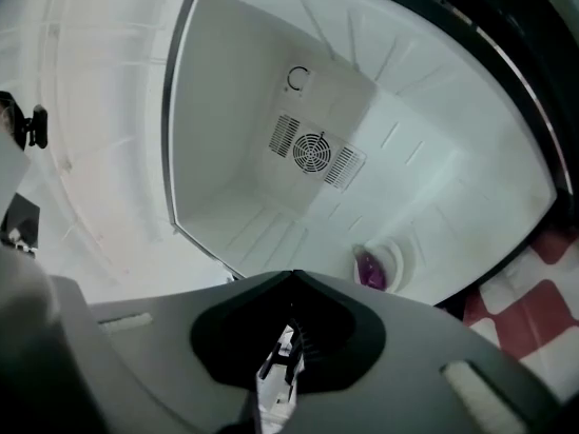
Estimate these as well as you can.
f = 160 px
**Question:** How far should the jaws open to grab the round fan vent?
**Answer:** 8.4 centimetres

